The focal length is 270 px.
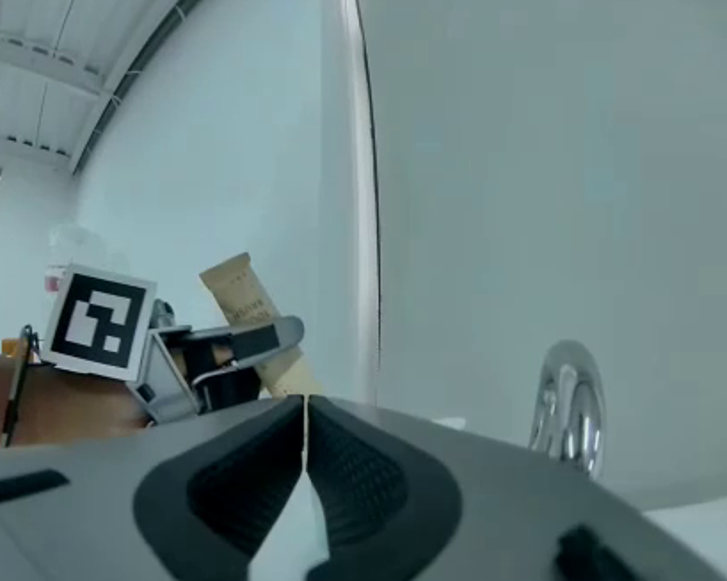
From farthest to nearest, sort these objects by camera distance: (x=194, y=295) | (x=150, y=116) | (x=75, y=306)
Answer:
(x=150, y=116) > (x=194, y=295) > (x=75, y=306)

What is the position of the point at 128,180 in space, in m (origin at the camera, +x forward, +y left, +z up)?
(0.874, 1.068, 0.505)

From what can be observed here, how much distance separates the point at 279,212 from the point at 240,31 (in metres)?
0.718

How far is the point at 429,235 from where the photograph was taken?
1.585ft

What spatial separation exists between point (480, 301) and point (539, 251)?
0.406ft

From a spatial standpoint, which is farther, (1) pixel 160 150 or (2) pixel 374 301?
(1) pixel 160 150

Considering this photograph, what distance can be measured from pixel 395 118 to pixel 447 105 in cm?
10.9

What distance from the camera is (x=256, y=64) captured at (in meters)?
0.501

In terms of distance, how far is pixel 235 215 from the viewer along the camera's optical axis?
0.496 m

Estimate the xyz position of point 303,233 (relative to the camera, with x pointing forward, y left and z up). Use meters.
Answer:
(0.412, 0.095, 0.091)

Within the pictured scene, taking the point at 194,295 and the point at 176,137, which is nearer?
the point at 194,295

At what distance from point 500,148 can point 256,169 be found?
0.463m

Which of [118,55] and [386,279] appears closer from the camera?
[386,279]

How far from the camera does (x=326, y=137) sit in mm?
407

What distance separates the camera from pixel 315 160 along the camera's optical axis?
0.400 metres

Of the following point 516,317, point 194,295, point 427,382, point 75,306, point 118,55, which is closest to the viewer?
point 75,306

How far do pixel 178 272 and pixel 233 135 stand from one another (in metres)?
0.382

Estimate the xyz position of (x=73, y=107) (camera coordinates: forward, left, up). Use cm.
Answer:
(125.1, 267.0, 174.2)

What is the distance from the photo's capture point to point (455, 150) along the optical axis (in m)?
0.463

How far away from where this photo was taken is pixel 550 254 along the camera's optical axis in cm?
40.3

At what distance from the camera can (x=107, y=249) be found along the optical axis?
0.776 meters

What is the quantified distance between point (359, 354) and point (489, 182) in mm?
383

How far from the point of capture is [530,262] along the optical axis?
41.6 cm
